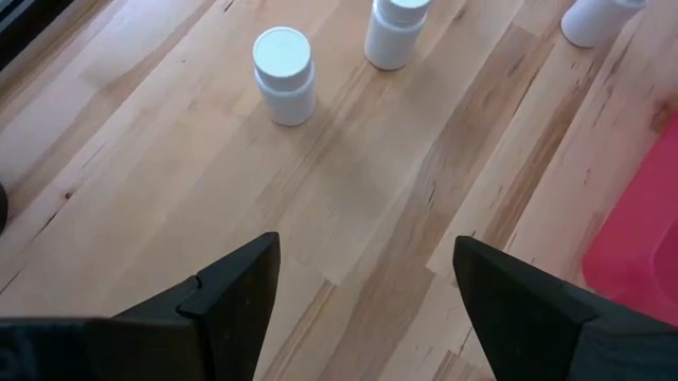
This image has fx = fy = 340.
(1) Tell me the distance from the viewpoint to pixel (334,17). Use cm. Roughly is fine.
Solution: Looks like 30 centimetres.
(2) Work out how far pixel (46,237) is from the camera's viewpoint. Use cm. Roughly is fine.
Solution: Its depth is about 24 centimetres.
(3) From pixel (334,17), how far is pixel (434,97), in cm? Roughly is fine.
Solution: ~11 centimetres
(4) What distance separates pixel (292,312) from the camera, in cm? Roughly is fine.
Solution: 24 centimetres.
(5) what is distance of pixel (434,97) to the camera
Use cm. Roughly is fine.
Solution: I'd estimate 28 centimetres.
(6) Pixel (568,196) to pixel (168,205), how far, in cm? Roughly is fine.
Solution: About 31 centimetres.
